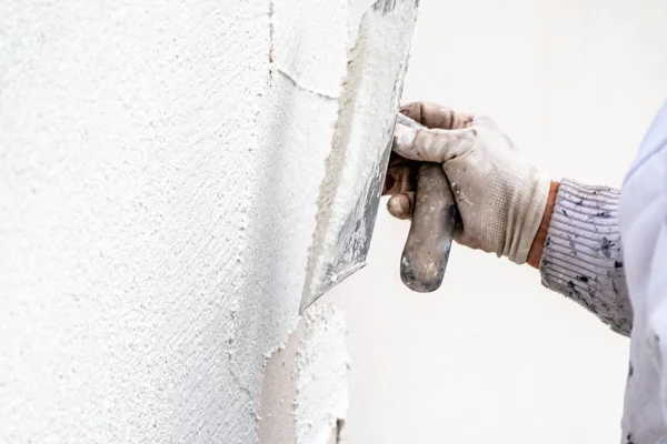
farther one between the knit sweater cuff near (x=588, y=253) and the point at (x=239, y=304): the knit sweater cuff near (x=588, y=253)
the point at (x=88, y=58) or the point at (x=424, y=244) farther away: the point at (x=424, y=244)
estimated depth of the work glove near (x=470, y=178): 79.9 cm
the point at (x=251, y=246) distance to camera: 68.6 cm
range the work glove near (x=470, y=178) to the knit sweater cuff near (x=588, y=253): 10.2 cm
